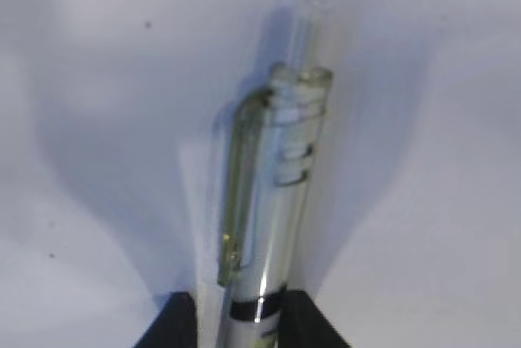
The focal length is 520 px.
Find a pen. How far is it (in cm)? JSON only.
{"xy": [278, 120], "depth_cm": 9.3}
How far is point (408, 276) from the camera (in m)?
0.113
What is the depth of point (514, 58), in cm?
9.0
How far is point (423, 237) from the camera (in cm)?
10.8
